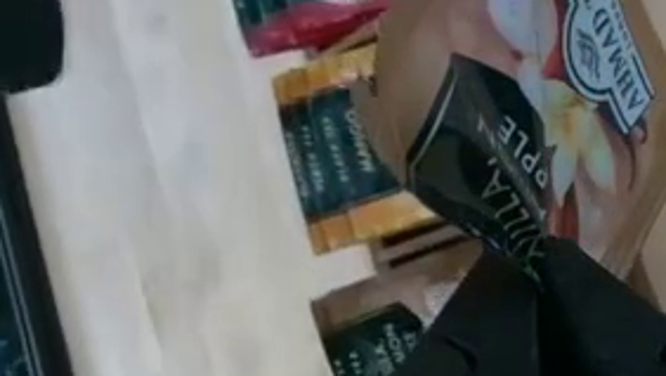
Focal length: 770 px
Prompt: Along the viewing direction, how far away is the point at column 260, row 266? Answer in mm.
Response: 404

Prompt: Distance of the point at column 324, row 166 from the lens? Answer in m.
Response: 0.28

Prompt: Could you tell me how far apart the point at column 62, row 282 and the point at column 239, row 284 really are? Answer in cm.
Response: 19

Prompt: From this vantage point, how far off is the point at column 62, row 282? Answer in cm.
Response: 56

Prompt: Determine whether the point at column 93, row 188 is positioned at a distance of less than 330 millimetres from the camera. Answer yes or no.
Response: no

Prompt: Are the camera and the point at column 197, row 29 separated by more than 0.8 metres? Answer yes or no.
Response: no

